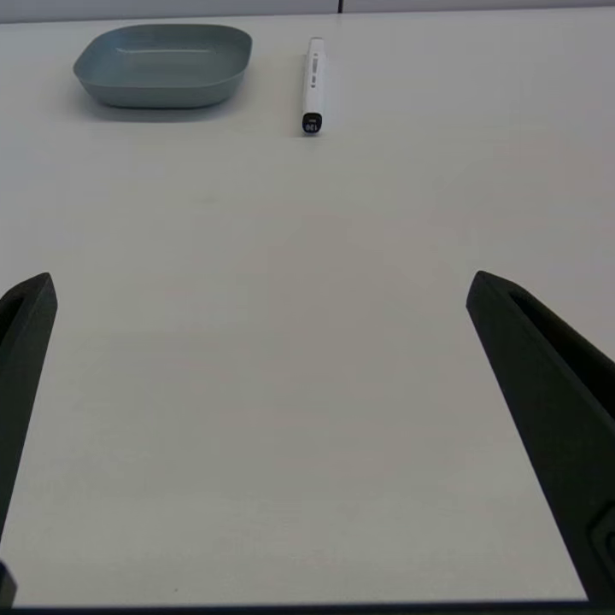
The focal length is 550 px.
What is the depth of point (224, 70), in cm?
44.7
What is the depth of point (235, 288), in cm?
27.0
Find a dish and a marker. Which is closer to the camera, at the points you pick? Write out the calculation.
Dish: pixel (164, 63), depth ≈ 46.0 cm
Marker: pixel (313, 84), depth ≈ 40.4 cm
Comparison: 40.4 < 46.0
Closer to the camera: marker
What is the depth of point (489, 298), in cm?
11.0
